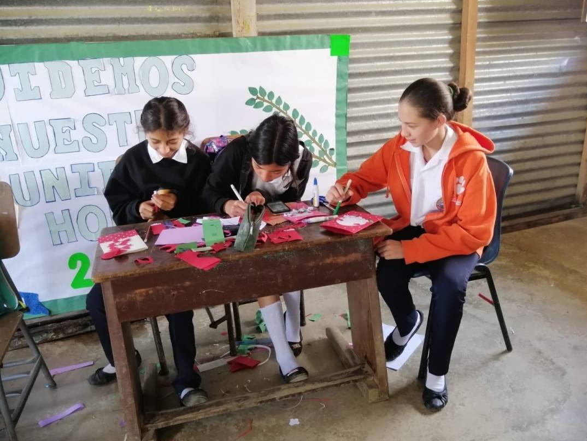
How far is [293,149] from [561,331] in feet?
6.17

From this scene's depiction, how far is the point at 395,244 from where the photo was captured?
2.19 metres

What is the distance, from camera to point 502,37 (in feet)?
12.5

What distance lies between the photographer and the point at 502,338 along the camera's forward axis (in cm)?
273

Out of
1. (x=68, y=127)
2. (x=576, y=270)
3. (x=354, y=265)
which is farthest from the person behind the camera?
(x=576, y=270)

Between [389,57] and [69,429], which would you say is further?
[389,57]

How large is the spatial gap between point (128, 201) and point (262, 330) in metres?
1.10

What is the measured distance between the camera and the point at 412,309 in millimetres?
2430

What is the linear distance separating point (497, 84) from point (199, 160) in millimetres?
2660

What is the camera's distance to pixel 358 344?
2.48 m

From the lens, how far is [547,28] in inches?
155

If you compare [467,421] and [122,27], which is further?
[122,27]

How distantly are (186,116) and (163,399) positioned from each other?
1377 millimetres

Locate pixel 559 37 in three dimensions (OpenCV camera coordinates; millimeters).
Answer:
(2214, -1519, 4019)

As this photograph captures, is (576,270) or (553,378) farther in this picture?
(576,270)

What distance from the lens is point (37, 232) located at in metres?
2.91

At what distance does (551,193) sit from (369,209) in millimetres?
1909

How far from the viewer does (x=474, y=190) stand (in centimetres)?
211

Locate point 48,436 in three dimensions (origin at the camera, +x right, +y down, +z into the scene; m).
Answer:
(-1.09, 0.96, 2.19)

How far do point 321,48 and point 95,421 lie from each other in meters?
2.51

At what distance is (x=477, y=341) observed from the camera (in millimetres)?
2714

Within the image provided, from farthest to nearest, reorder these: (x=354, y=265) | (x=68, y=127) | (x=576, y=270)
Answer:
(x=576, y=270), (x=68, y=127), (x=354, y=265)

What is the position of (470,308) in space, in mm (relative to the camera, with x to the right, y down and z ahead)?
(1117, 555, 3062)
